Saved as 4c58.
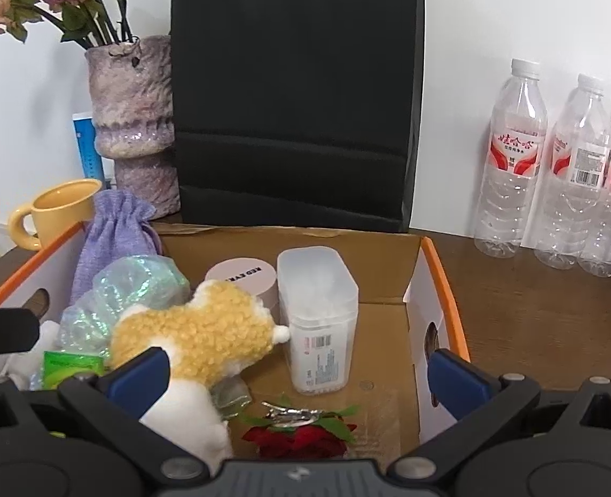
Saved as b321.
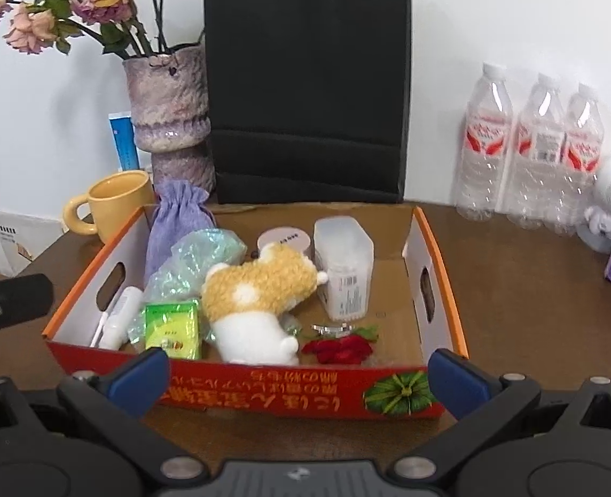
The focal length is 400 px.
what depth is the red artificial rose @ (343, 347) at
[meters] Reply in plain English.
Its depth is about 0.310 m.
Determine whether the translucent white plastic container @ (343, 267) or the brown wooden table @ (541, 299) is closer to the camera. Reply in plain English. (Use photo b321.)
The translucent white plastic container is nearer.
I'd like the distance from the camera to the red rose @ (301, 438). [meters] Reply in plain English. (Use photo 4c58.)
Close to 0.190 m.
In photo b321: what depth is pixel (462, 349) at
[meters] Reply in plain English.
Estimated at 0.252 m.
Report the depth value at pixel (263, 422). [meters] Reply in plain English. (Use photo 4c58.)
Approximately 0.215 m.
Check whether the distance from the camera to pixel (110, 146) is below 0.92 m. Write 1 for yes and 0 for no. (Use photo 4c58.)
1
